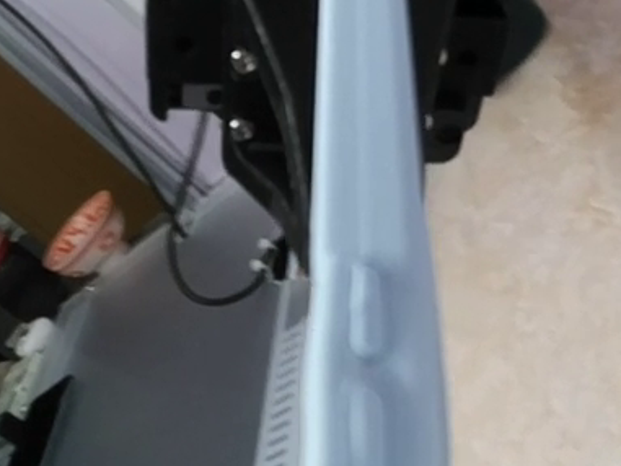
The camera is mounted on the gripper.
depth to the spot at pixel (202, 103)	23.6 cm
further back: the spot at pixel (375, 354) or the spot at pixel (199, 258)	the spot at pixel (199, 258)
distance from the spot at pixel (502, 219) to the spot at pixel (202, 103)	29.1 cm
